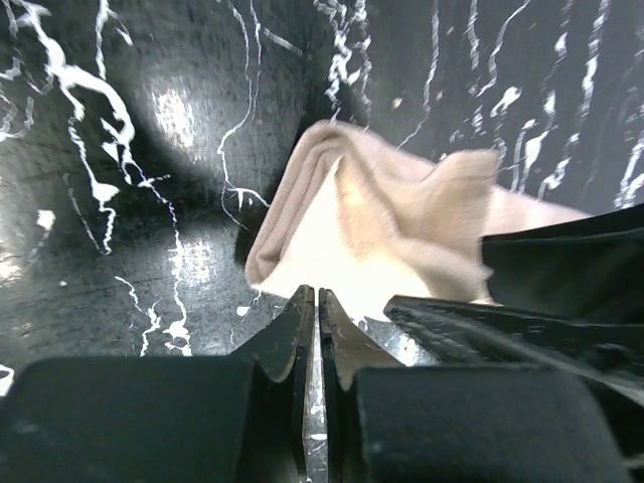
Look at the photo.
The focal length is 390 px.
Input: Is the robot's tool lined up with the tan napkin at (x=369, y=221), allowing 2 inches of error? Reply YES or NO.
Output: YES
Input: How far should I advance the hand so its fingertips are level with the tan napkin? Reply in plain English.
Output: 1.7 inches ahead.
